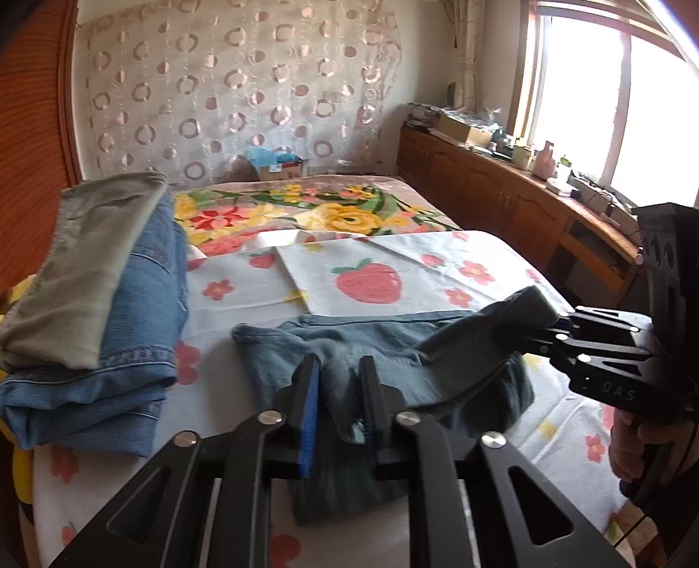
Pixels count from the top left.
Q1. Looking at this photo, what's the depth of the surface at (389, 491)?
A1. approx. 15.1 centimetres

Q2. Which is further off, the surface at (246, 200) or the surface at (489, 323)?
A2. the surface at (246, 200)

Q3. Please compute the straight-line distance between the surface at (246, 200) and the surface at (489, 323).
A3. approx. 124.0 centimetres

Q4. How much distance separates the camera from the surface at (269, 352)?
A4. approx. 21.2 centimetres

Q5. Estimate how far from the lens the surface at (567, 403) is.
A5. approx. 21.8 centimetres

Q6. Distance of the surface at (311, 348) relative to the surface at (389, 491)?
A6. approx. 12.5 centimetres

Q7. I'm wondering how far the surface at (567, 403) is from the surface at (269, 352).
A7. approx. 31.3 centimetres

